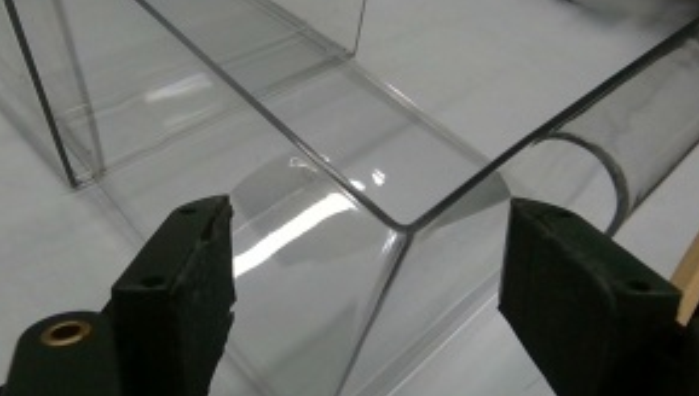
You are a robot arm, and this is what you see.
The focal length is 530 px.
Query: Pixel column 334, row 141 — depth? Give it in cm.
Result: 23.2 centimetres.
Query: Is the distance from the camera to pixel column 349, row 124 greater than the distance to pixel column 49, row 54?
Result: Yes.
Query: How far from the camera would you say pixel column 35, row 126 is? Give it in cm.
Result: 20.8 centimetres.
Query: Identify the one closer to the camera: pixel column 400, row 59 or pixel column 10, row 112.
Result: Pixel column 10, row 112.
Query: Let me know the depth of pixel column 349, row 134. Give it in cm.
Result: 23.6 centimetres.
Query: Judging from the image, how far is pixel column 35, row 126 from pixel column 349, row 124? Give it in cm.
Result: 13.3 centimetres.
